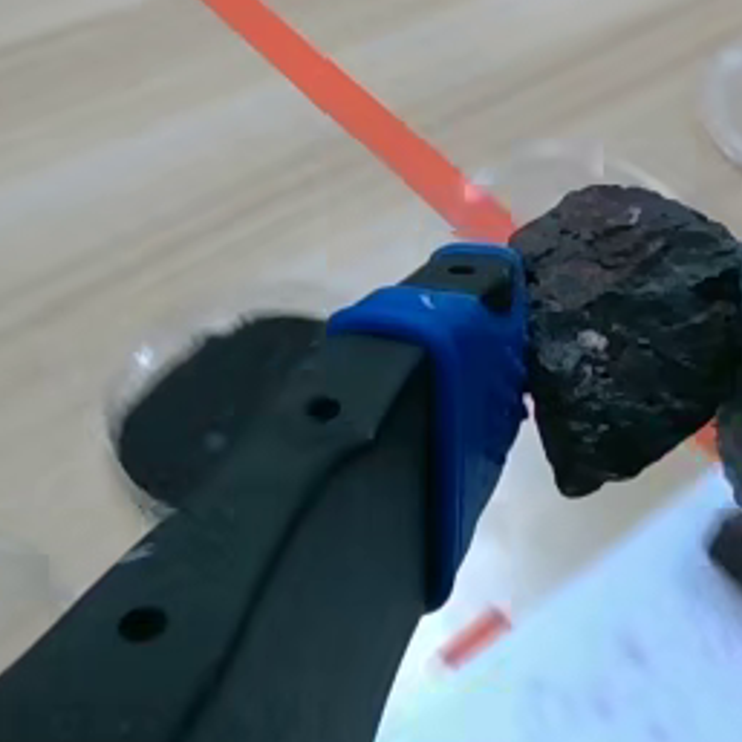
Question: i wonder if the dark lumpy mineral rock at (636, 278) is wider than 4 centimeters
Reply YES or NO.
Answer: NO.

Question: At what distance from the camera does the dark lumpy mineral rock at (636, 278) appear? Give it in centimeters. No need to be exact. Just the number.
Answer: 13

